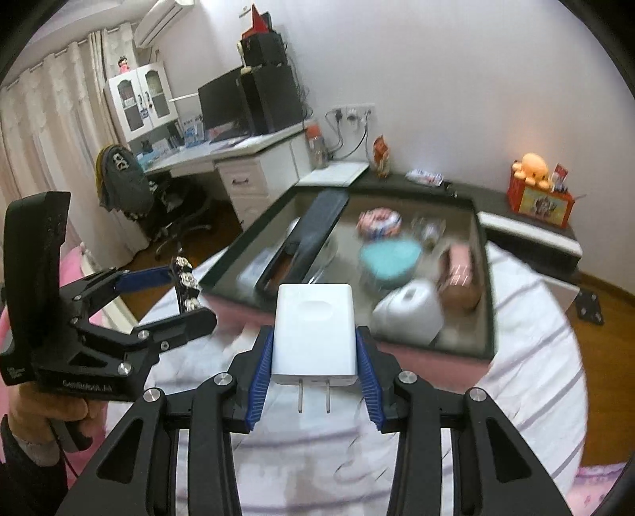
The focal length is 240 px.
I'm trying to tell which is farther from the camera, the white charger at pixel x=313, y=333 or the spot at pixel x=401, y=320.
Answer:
spot at pixel x=401, y=320
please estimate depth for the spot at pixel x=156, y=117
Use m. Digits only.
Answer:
1.582
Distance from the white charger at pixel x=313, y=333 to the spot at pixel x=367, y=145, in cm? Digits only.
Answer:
136.3
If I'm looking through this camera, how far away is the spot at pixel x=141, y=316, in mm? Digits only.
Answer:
1367
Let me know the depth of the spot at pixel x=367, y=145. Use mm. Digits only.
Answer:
1217
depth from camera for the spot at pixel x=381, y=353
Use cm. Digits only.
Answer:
9.3
